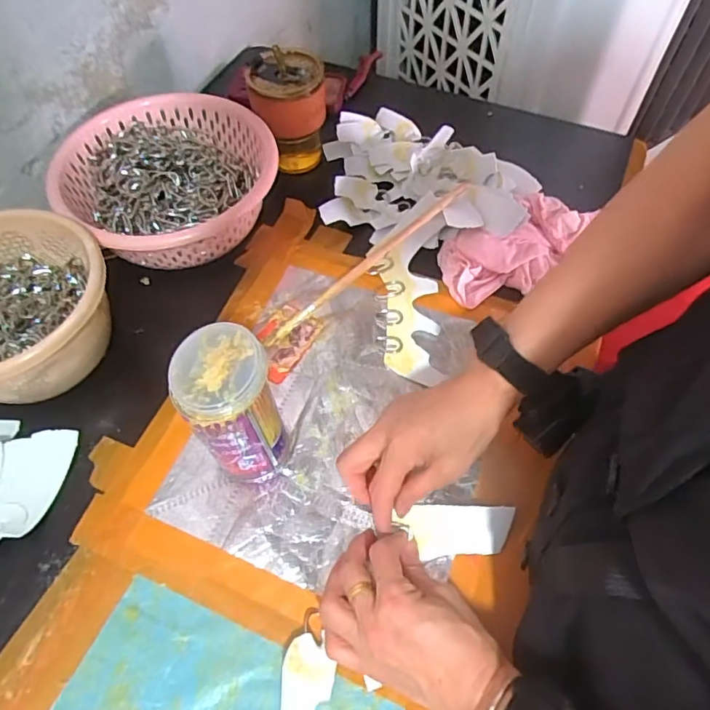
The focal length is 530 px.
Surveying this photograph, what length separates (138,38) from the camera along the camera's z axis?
0.604 metres

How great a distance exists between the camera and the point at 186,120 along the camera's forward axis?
2.007ft

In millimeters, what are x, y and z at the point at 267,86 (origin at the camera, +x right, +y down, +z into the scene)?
(-94, -287, 567)

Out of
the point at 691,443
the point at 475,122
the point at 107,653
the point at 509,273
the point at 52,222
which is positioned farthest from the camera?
the point at 475,122

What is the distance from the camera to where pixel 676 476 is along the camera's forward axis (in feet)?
0.657

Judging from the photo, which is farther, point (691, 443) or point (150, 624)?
point (150, 624)

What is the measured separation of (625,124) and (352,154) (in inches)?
19.32

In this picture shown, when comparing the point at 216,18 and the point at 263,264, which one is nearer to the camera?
the point at 263,264

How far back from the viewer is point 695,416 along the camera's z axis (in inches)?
7.83

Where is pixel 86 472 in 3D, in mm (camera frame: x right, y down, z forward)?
(-231, 101, 455)

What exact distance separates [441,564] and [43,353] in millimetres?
353

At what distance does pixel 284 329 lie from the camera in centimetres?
51.8

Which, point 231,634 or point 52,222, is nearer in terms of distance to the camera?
point 231,634

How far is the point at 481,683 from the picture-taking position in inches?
12.22

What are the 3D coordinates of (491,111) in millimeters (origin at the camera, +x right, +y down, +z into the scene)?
(181, -323, 704)

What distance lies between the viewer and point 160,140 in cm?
60.7

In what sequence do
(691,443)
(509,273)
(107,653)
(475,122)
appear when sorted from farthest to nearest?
(475,122), (509,273), (107,653), (691,443)

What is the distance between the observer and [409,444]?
1.218ft

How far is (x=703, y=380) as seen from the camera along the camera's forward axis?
20.3 centimetres

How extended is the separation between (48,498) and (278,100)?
1.452 feet

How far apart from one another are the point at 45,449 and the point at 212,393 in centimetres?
20.5

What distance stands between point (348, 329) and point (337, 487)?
0.520 ft

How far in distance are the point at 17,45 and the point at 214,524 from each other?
475 mm
